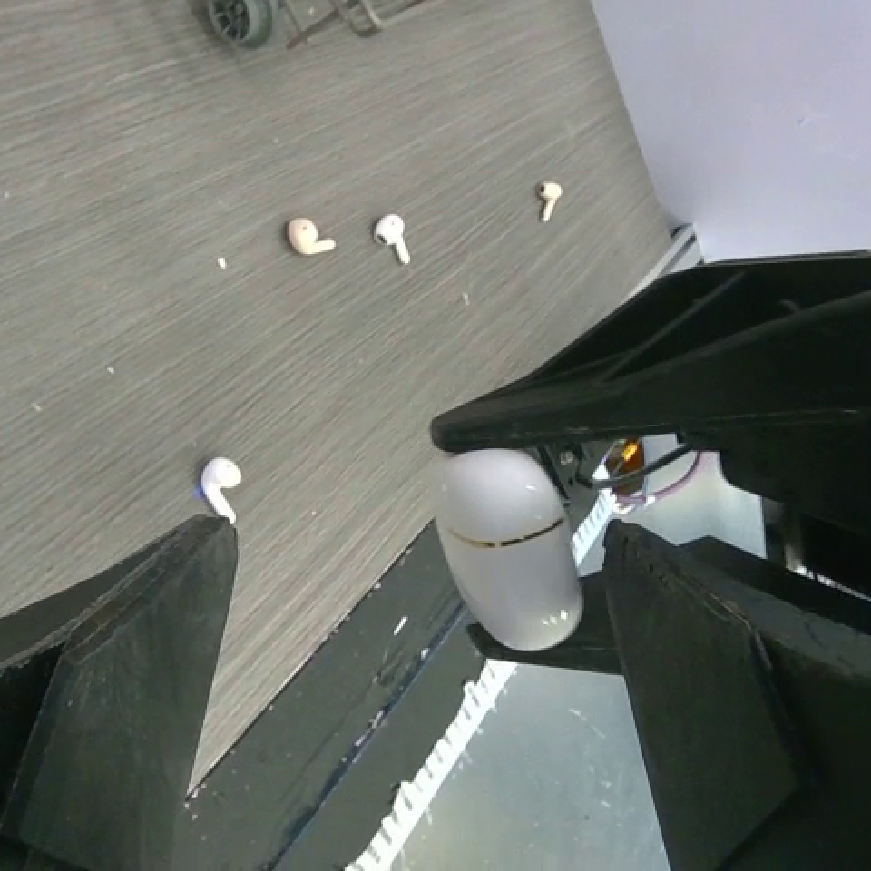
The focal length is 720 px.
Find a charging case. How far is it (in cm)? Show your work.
Pixel: (505, 545)
Opposite edges: (488, 450), (528, 652)
Size in the image = √((528 - 488)² + (652 - 450)²) = 206 px
Actual size ≈ 4.4 cm
Distance = focal length · actual size / size in the image = 720 · 4.4 / 206 = 15.4 cm
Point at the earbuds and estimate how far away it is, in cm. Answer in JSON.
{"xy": [392, 233], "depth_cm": 42.7}
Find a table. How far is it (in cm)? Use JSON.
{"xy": [69, 273], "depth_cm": 29.5}
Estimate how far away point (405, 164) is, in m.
0.453
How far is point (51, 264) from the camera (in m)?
0.290
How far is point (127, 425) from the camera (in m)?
0.307
